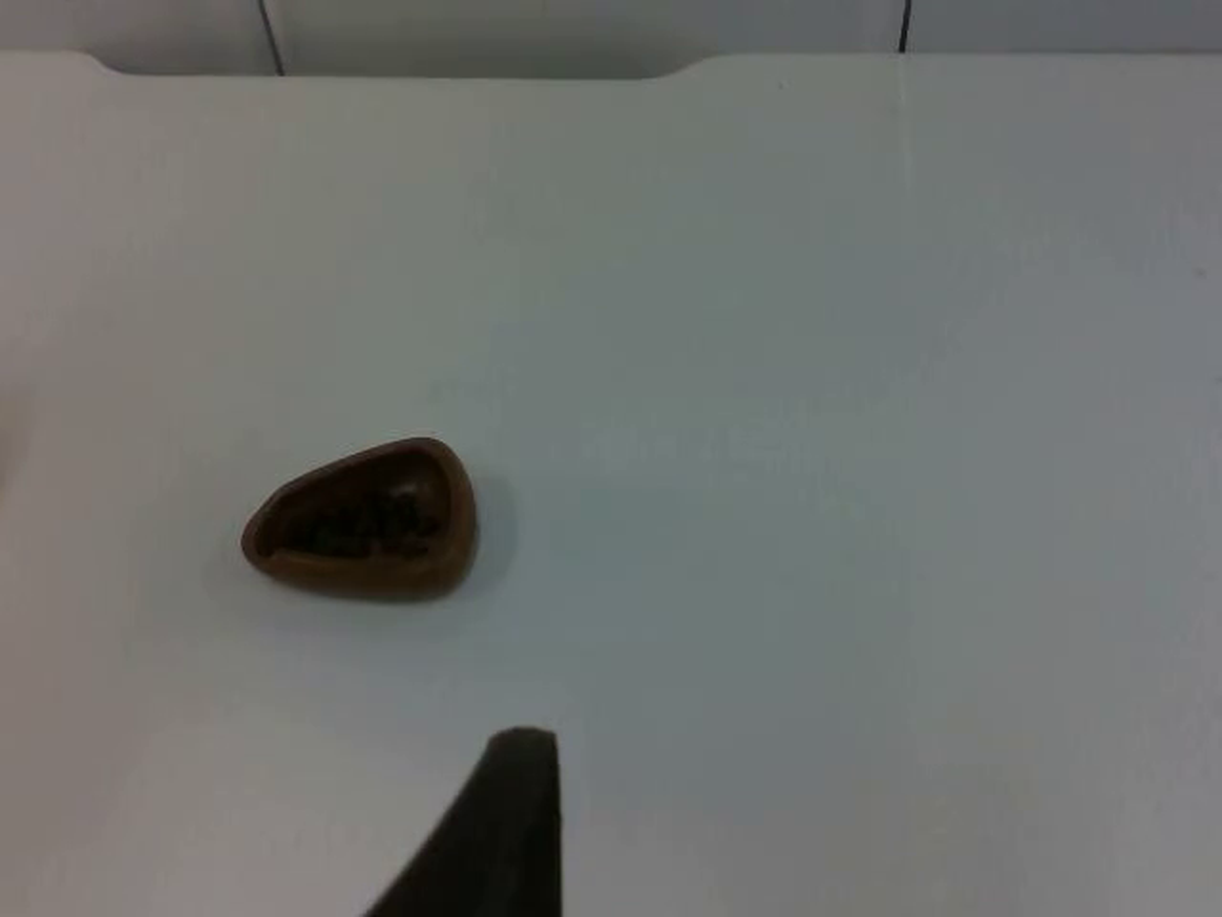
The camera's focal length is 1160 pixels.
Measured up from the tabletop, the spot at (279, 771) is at 0.0 cm.
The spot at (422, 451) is 2.4 cm above the tabletop.
